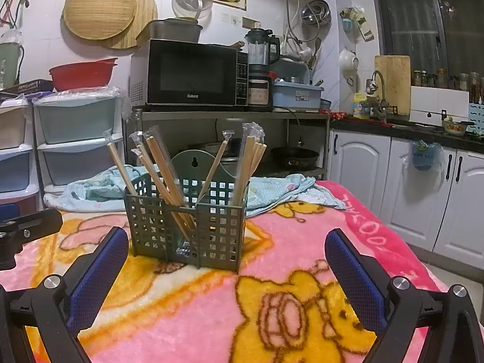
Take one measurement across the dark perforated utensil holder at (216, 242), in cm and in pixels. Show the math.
Actual size ≈ 17.5 cm
Edge pixels: (178, 261), (191, 150)
Size in the image = √((191 - 178)² + (261 - 150)²) = 112 px
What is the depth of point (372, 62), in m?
1.61
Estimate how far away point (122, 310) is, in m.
0.24
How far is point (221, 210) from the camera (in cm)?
31.2
